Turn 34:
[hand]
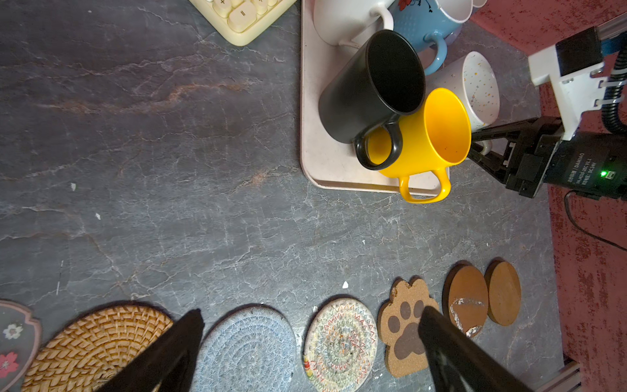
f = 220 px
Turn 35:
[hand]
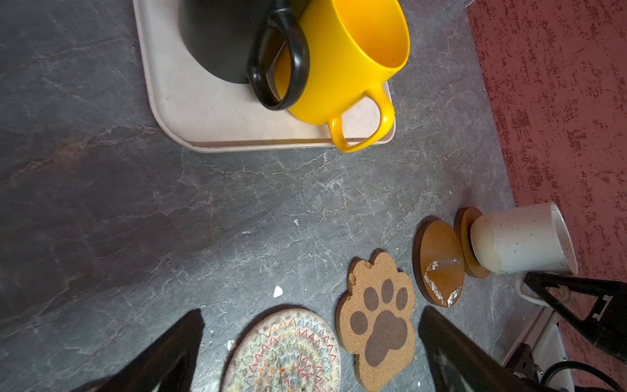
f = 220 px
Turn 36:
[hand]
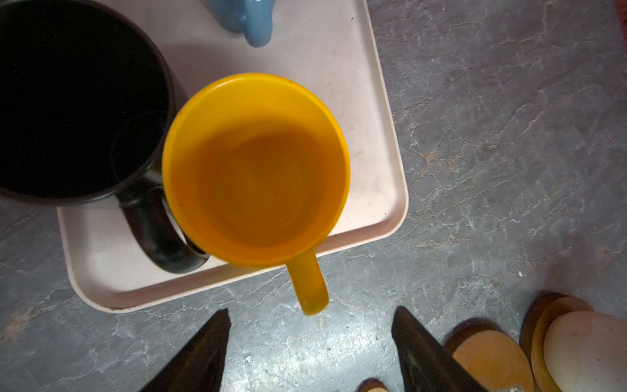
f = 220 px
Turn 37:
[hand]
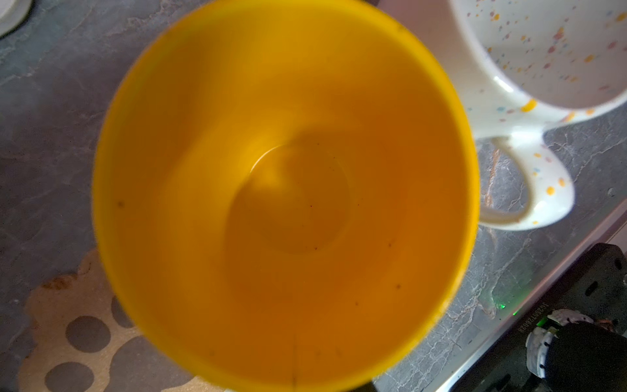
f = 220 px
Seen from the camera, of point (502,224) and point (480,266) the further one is point (480,266).
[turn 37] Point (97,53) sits 14.1 centimetres from the camera.
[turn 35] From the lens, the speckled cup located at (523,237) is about 28.7 centimetres away.
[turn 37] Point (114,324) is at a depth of 13.8 centimetres.
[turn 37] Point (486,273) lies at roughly 18.8 centimetres from the camera.
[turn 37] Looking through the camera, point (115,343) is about 13.8 centimetres away.
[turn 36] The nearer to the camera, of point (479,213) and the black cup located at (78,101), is the black cup located at (78,101).
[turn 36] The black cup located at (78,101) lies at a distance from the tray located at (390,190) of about 23.6 centimetres.
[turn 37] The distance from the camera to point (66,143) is 13.8 centimetres.
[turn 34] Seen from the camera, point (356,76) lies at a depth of 21.6 centimetres.
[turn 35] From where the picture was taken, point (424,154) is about 34.6 centimetres away.
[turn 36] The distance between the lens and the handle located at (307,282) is 11.1 centimetres.
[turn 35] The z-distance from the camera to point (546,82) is 49.7 centimetres.
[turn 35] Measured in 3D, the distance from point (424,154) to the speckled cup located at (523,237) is 16.0 centimetres.
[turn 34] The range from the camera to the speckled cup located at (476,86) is 31.1 centimetres.
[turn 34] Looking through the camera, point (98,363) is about 18.0 centimetres away.
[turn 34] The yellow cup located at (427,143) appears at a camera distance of 23.0 centimetres.
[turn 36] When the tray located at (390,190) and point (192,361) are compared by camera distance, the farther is the tray located at (390,190).
